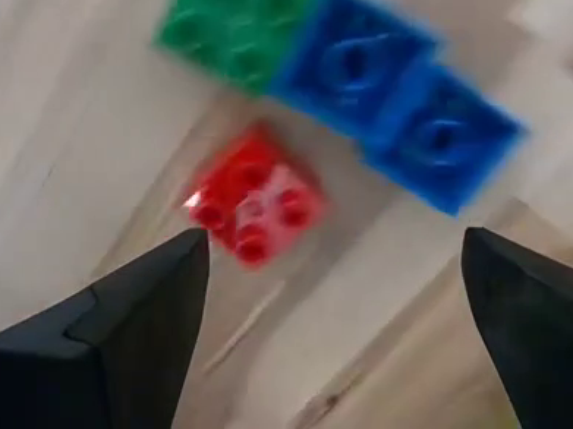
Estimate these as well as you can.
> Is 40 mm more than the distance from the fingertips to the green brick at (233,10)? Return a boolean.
false
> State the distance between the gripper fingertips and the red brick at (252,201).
36 mm
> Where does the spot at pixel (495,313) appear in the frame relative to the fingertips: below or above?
below
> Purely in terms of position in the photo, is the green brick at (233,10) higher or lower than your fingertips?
higher
